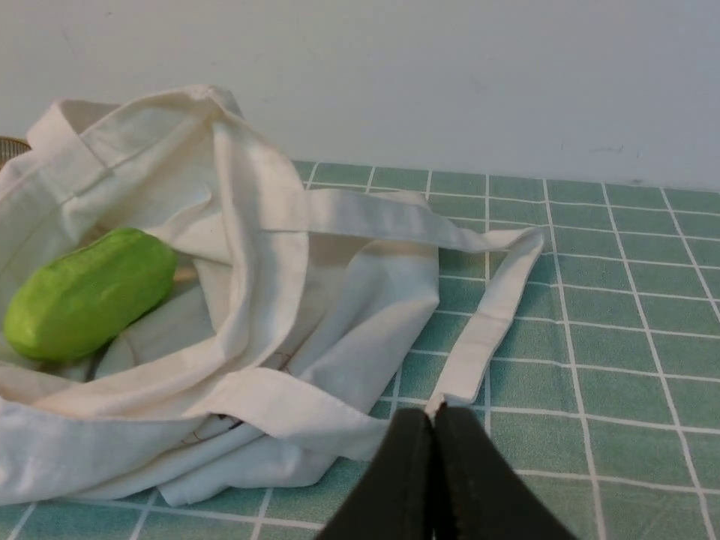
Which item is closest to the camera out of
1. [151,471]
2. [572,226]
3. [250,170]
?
[151,471]

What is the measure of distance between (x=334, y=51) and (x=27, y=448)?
13.76 inches

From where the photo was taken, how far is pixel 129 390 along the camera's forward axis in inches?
11.80

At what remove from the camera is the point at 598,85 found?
1.675 ft

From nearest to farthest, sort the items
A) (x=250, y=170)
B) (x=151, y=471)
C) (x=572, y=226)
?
1. (x=151, y=471)
2. (x=250, y=170)
3. (x=572, y=226)

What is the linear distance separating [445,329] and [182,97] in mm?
191

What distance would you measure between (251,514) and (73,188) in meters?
0.20

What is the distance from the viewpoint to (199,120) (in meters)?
0.37

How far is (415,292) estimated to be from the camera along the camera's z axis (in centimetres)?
39.3

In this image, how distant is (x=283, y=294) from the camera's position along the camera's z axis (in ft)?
1.08

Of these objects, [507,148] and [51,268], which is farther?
[507,148]

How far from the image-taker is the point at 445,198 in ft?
1.73

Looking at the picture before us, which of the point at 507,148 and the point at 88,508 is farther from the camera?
the point at 507,148

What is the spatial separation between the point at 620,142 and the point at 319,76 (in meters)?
0.24

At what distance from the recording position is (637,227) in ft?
1.63

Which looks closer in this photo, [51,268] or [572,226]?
[51,268]

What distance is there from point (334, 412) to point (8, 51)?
0.42 m

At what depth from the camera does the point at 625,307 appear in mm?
414

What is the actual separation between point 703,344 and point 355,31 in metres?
0.32

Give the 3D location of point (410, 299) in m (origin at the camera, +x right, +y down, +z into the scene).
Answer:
(0.029, 0.017, 0.387)

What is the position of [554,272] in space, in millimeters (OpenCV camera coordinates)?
(129, 2, 444)

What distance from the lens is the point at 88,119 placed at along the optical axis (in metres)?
0.38

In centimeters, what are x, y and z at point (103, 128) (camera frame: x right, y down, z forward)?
(-13.4, -7.4, 36.7)
